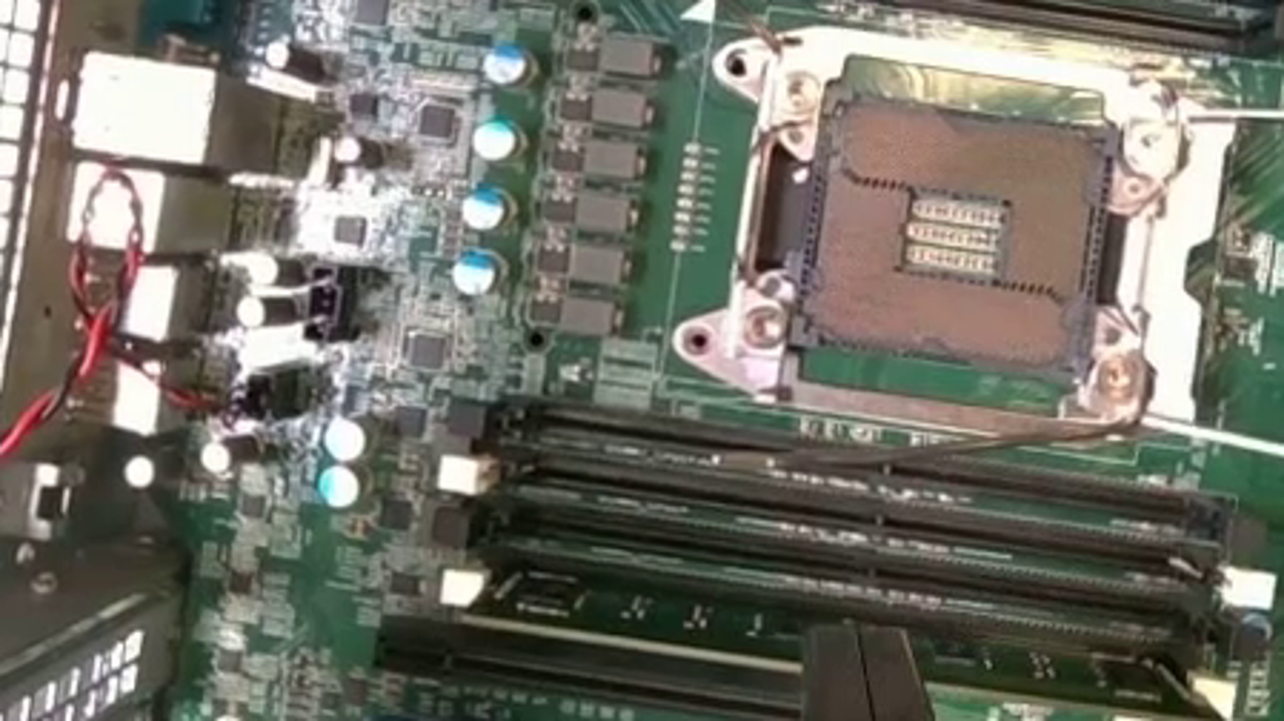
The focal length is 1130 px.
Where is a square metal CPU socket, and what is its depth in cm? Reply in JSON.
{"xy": [956, 238], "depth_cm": 22.7}
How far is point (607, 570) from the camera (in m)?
0.222
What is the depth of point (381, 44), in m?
0.230
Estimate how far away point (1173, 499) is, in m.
0.221
